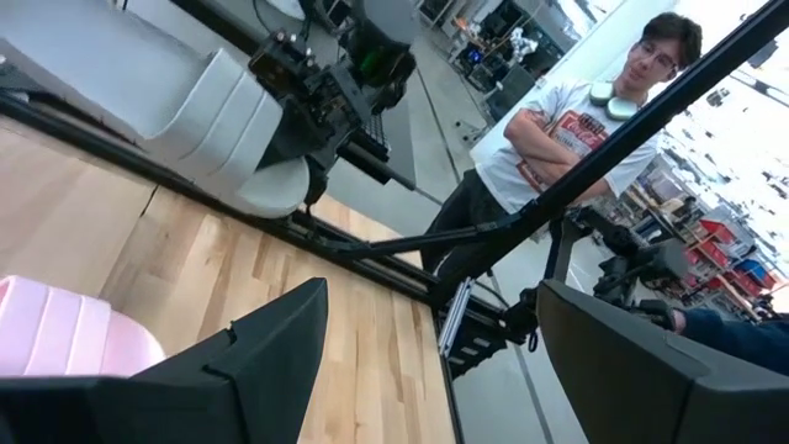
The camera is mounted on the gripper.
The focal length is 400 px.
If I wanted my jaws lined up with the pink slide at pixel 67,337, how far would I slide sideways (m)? Left 0.261 meters.
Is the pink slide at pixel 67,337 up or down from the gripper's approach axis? Down.
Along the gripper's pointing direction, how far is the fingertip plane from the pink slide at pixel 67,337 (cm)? 15.5 centimeters.
